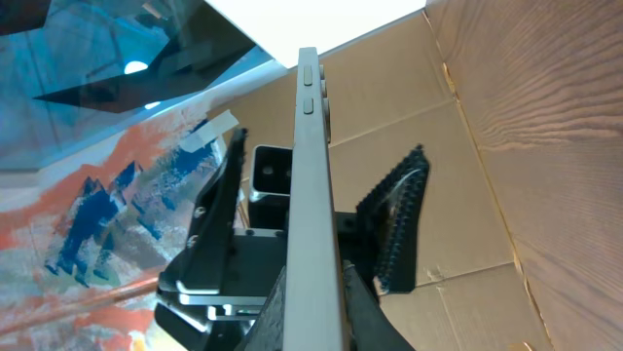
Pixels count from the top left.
the surface at <174, 250> z distance from camera (mm): 876
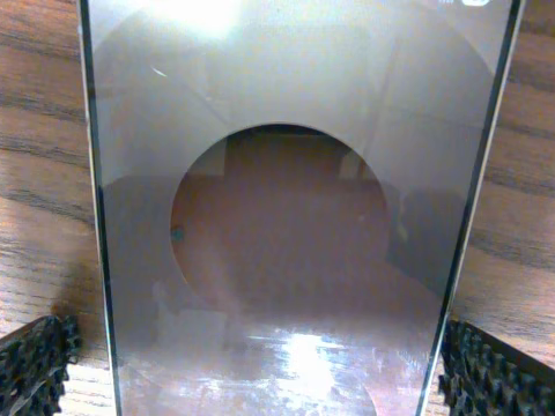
the surface at <392, 52> z distance from camera (mm): 69
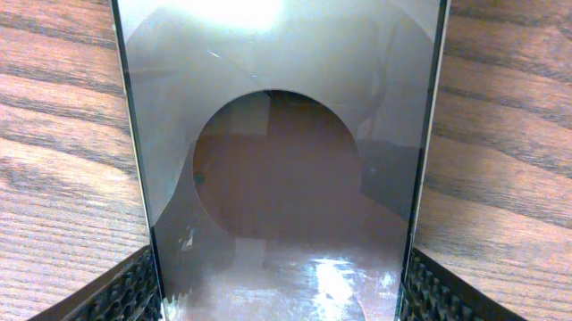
the surface at <395, 289> z distance from camera (mm): 93
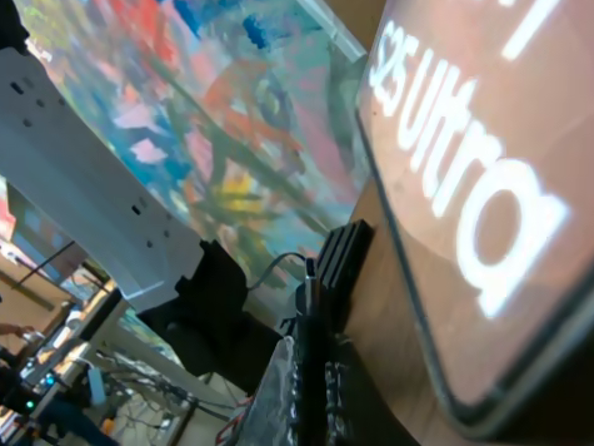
the surface at <291, 350> z distance from camera (mm): 87
